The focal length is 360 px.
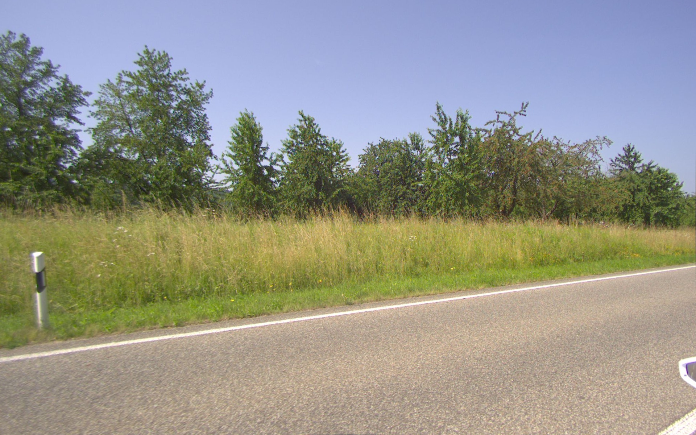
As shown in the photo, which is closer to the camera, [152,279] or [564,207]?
[152,279]

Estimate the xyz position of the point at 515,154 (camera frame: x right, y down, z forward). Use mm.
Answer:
(12344, -4737, 26777)

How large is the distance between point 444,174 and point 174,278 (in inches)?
676

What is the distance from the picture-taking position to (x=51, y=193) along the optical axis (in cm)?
1648

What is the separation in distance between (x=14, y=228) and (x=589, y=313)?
430 inches

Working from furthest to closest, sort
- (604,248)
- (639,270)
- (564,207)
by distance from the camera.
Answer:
(564,207), (604,248), (639,270)

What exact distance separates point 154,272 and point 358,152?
39.2m

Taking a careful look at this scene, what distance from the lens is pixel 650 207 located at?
35249mm

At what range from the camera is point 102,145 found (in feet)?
90.3

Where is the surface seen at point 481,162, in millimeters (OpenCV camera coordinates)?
(8384, -3582, 22925)

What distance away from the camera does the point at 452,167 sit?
22987 millimetres

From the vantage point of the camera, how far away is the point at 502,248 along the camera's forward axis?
40.8 ft

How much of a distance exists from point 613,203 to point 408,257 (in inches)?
1521

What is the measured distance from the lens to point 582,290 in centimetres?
772

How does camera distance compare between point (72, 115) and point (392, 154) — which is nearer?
point (72, 115)

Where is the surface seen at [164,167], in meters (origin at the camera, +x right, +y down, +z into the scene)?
(-11.02, -2.99, 21.13)

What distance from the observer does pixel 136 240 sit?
780 cm

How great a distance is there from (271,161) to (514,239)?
53.1ft

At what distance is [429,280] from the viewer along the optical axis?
794cm

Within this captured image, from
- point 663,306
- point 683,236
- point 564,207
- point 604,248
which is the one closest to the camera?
point 663,306

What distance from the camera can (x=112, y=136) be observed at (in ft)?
81.1

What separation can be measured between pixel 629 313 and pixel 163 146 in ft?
89.5

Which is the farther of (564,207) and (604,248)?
(564,207)
